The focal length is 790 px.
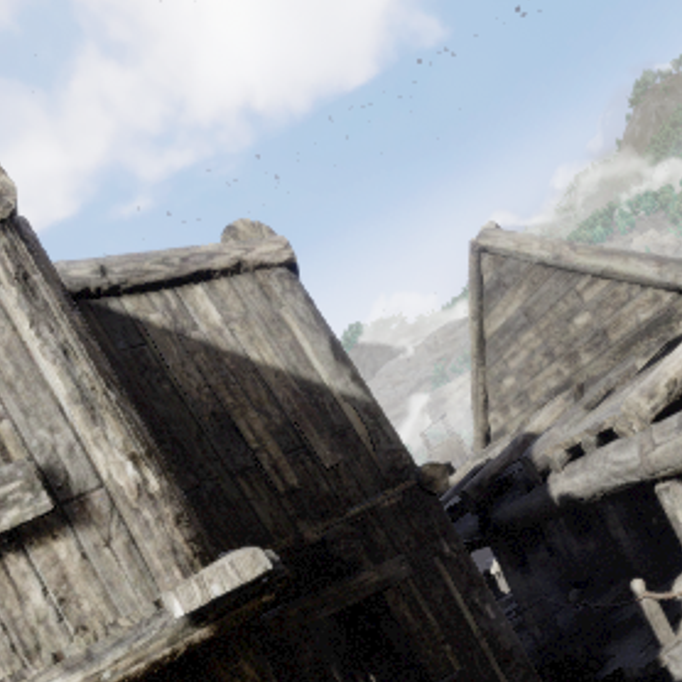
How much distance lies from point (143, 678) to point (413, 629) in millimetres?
3270

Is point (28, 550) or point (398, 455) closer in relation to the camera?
point (28, 550)

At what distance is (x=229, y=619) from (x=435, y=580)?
3.25 metres

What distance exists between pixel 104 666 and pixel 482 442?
12.7m

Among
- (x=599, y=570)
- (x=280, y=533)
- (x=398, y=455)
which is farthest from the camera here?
(x=599, y=570)

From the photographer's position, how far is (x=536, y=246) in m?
11.8

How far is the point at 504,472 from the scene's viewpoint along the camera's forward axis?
36.9ft

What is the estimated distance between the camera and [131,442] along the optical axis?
461 cm

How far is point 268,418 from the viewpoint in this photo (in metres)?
7.25

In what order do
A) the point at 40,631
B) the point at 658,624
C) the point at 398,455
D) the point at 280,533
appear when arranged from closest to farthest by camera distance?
the point at 40,631 → the point at 280,533 → the point at 398,455 → the point at 658,624

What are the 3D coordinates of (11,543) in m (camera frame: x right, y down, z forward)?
(-1.64, 1.07, 4.31)

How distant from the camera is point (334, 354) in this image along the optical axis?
7611mm

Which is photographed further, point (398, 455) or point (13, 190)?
point (398, 455)

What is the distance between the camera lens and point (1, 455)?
443 cm

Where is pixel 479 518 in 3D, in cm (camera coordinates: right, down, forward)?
(206, 266, 1122)

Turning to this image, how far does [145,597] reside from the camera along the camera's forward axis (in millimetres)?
4317

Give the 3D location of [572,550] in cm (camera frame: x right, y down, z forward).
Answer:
(420, 383, 1342)

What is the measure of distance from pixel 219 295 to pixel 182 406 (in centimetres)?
112

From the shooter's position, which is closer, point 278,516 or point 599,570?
point 278,516

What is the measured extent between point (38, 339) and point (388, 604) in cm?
375

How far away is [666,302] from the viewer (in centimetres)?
964

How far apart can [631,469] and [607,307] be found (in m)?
3.70

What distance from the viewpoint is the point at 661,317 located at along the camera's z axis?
9.82 m
